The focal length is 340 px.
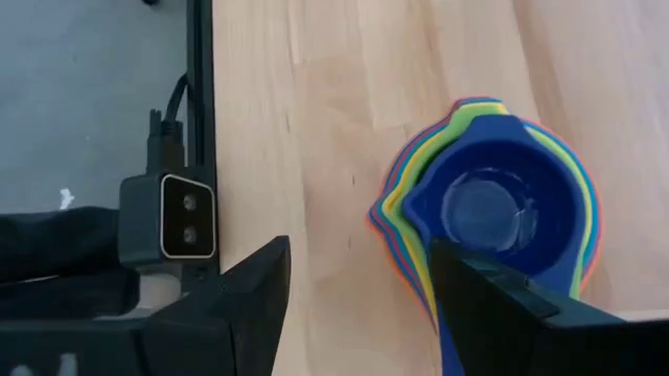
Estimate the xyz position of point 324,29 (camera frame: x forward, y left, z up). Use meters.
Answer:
(0.225, 0.005, 0.107)

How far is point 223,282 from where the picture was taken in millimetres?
72

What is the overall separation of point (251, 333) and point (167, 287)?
0.558ft

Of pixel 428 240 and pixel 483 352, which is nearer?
pixel 483 352

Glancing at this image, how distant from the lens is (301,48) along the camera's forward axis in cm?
22.6

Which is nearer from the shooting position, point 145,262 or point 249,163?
point 145,262

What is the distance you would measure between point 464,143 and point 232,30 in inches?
7.54

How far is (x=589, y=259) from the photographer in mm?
112

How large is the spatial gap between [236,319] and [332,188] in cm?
14.8

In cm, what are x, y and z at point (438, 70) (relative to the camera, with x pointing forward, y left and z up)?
(20.5, -6.5, 7.3)

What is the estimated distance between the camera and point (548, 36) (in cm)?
19.6

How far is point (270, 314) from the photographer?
8.0 cm

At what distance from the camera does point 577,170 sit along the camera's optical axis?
0.118 meters

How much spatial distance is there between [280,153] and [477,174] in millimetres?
125

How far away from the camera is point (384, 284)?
0.188 m

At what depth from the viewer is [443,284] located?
94 millimetres

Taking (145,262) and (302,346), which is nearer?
(145,262)
